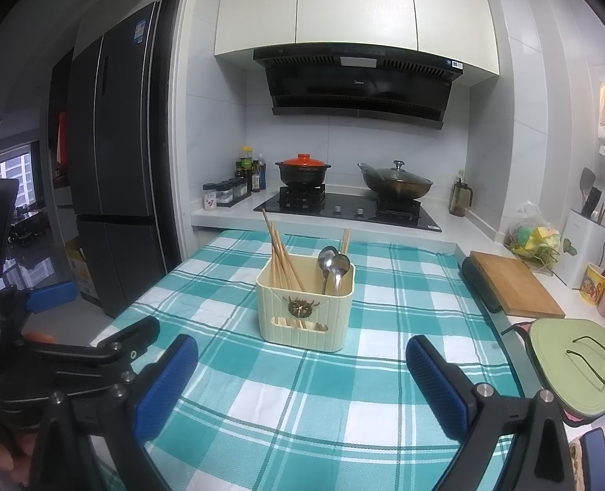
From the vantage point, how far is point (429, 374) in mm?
89

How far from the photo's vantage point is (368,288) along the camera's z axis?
61.3 cm

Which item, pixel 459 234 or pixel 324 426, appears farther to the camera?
pixel 459 234

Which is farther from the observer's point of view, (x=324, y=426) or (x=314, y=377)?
(x=314, y=377)

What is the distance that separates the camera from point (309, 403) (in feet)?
1.05

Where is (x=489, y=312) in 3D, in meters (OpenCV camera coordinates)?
(0.445, 0.151, 0.469)

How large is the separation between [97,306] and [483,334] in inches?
91.17

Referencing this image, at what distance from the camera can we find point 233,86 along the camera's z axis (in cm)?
109.4

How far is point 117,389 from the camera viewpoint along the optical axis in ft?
0.20

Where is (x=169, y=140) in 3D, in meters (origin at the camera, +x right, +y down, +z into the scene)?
(-0.488, -0.395, 0.790)

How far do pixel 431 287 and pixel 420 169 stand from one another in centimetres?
85.0

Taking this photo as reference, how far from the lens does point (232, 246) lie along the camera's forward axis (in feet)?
2.66

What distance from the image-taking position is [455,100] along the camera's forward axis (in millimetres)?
1019

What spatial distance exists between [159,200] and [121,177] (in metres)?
0.29

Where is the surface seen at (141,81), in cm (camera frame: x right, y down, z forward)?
(-64.5, -68.2, 71.7)

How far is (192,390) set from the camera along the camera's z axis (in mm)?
322

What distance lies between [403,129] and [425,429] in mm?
1305

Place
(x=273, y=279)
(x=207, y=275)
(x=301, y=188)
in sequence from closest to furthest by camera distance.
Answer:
(x=273, y=279), (x=207, y=275), (x=301, y=188)

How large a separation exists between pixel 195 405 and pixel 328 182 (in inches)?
49.62

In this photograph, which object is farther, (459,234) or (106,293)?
(106,293)

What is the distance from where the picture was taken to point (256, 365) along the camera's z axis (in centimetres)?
38.7

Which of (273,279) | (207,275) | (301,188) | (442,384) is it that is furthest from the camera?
(301,188)

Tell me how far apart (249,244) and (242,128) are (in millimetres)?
817
